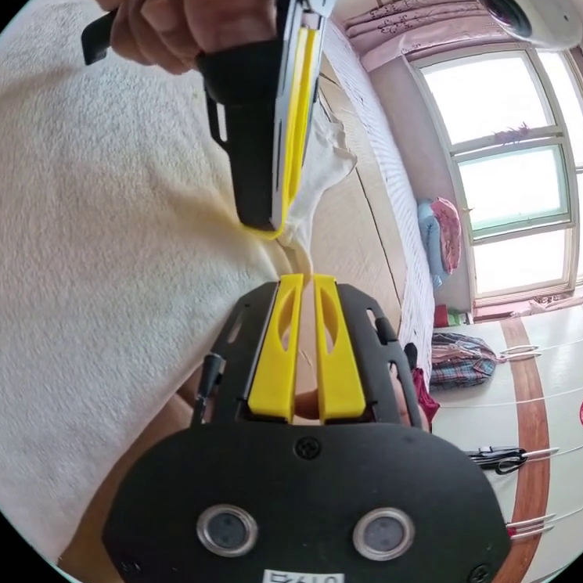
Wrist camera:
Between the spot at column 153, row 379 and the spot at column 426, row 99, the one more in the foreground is the spot at column 153, row 379.
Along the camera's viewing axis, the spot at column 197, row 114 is 6.0 inches out.
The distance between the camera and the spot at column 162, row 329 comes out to 5.0 inches.
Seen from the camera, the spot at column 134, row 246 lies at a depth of 4.6 inches.
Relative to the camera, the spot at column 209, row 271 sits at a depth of 6.3 inches.
